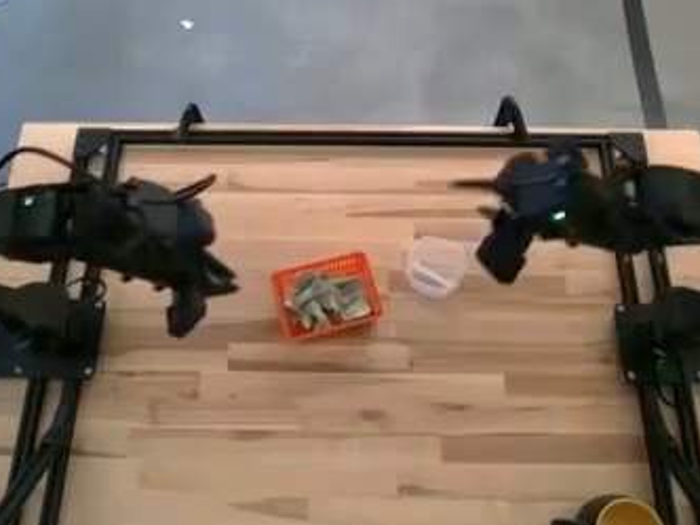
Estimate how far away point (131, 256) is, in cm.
73.8
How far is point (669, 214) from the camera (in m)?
0.639
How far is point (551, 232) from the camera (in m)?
0.754
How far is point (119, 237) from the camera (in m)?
0.682
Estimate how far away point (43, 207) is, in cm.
67.4
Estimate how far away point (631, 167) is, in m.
0.677
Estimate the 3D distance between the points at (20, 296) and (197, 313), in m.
0.317
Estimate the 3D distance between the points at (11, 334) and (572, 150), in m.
0.764
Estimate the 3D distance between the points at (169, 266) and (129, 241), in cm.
8.7
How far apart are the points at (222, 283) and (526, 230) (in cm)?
36.9
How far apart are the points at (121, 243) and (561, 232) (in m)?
0.471
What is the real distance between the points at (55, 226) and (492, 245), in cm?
46.9
